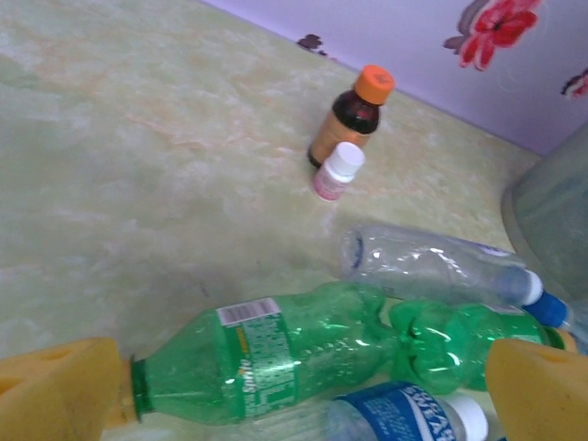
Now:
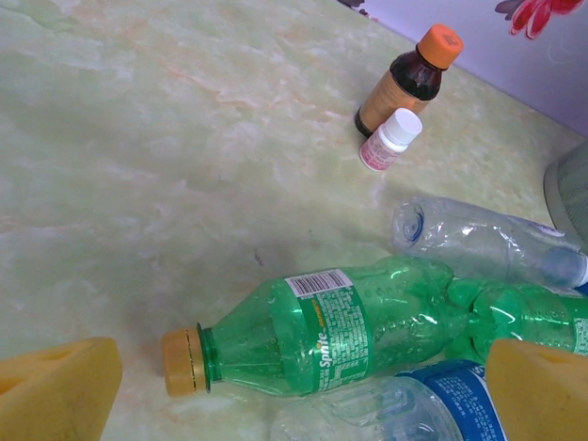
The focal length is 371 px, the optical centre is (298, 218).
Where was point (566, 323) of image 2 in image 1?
hidden
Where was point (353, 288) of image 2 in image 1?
[280, 315]
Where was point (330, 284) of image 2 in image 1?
[259, 312]
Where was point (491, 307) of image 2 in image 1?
[426, 328]
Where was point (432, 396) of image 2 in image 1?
[358, 417]
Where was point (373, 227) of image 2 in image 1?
[322, 255]
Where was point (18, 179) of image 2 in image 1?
out of view
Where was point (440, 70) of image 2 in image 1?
[376, 106]
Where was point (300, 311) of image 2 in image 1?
[224, 339]
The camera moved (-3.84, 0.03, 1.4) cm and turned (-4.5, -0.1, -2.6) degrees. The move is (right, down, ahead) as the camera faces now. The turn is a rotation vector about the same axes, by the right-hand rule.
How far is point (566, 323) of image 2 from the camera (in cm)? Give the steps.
Same point in image 1: hidden, so can't triangulate
Depth by eye ≈ 23.4 cm
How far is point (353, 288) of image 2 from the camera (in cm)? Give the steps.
Same point in image 1: (280, 315)
Lens distortion: small
With the camera's turn undone = (280, 315) rotated by (4.5, 0.1, 2.6) degrees = (277, 284)
Disparity in x = 277 − 353 = -76 px
Pixels from centre = 277 − 298 = -21 px
Depth = (focal length × move right − pixels from centre × move ahead) ÷ disparity = (371 × (-3.84) − (-21) × 1.4) ÷ (-76) = (-1424.64 − (-29.4)) ÷ (-76) = -1395.24 ÷ (-76) = 18.4 cm
